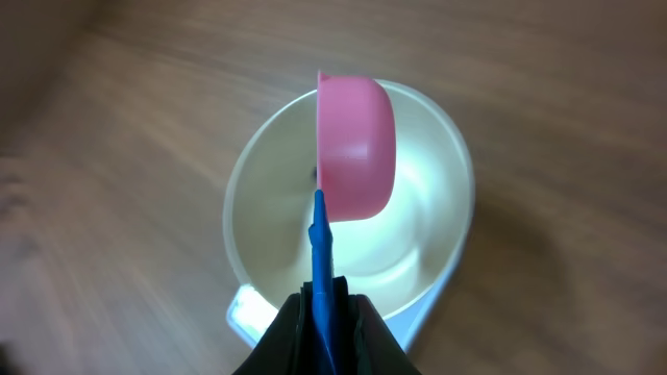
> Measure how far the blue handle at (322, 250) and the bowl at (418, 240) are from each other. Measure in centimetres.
Looks like 17.0 centimetres.
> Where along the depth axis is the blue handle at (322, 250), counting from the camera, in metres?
It's roughly 0.092 metres from the lens.
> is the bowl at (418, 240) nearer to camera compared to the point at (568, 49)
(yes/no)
yes
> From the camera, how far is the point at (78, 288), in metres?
Around 0.442 metres.
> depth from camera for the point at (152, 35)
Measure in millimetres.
Roughly 575 millimetres from the viewpoint.
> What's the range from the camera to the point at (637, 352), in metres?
Somewhere near 0.214 metres.
